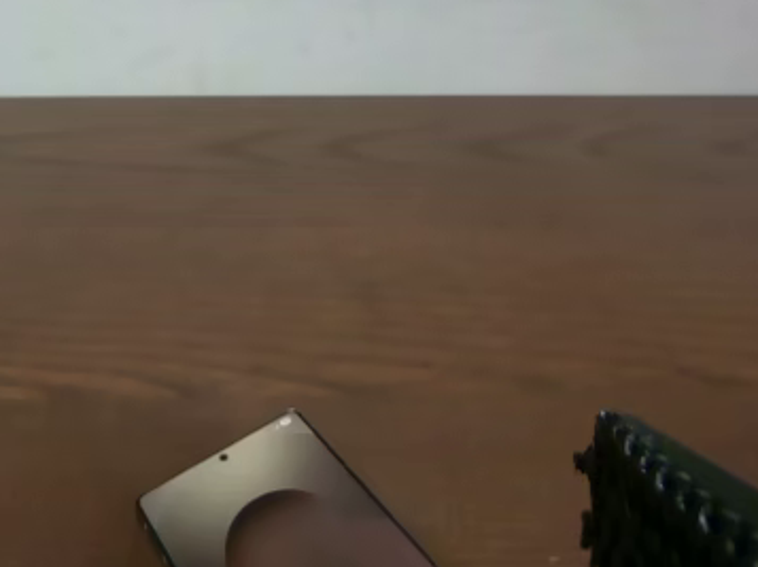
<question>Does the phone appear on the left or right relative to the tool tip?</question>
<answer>left</answer>
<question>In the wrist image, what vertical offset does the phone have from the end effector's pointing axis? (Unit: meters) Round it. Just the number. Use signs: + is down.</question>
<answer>0.14</answer>
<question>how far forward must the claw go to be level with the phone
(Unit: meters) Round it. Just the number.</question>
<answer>0.11</answer>
